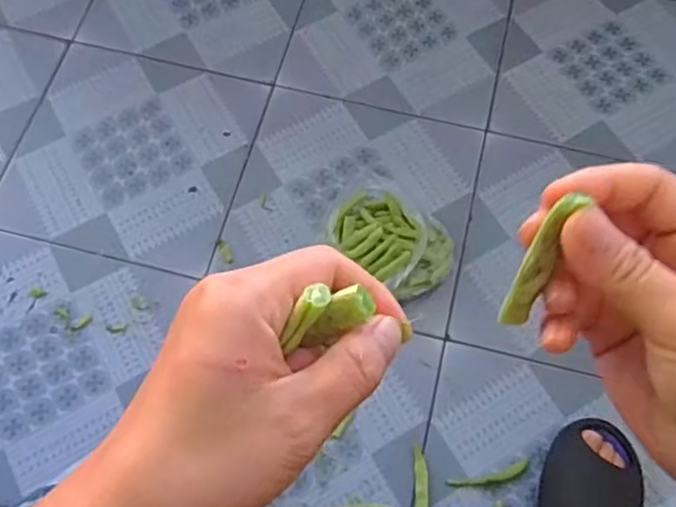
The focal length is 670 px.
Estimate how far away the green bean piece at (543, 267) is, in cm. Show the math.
Edges: (579, 192), (505, 324)
Physical size ≈ 5.4 cm
Apparent size = √((579 - 505)² + (324 - 192)²) = 151 px
Distance = focal length · physical size / apparent size = 670 · 5.4 / 151 = 24.0 cm
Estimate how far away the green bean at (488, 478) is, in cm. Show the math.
Edges: (448, 485), (529, 462)
Physical size ≈ 9.2 cm
Apparent size = √((529 - 448)² + (485 - 462)²) = 84 px
Distance = focal length · physical size / apparent size = 670 · 9.2 / 84 = 73.4 cm
